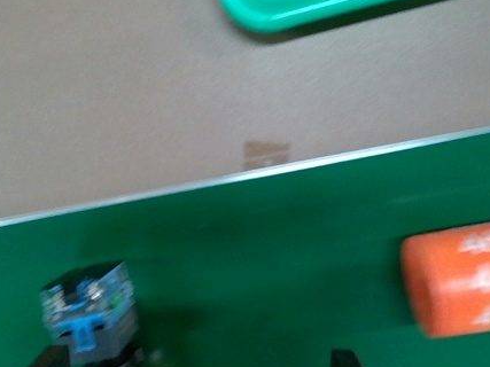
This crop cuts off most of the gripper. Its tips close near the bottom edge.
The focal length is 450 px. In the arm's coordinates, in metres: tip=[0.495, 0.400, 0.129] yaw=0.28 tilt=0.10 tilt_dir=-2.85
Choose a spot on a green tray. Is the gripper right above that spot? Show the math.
Green tray: at (262, 271)
Going straight down, the gripper lands at: (224, 301)
Gap right in the image ~ 0.019 m
Gap up in the image ~ 0.016 m
Image right, in the arm's axes = (cos(yaw), sin(yaw)) = (cos(0.28), sin(0.28)) = (0.961, 0.276)
Image up, in the arm's axes = (-sin(yaw), cos(yaw)) = (-0.276, 0.961)
Move = gap right * image right + gap up * image up = 0.019 * (0.961, 0.276) + 0.016 * (-0.276, 0.961) = (0.014, 0.021) m
Goal = tip + move = (0.495, 0.400) + (0.014, 0.021) = (0.509, 0.421) m
Distance to move = sqrt(0.014**2 + 0.021**2) = 0.025 m
Lined up (within 0.02 m)? 0.025 >= 0.02, so no
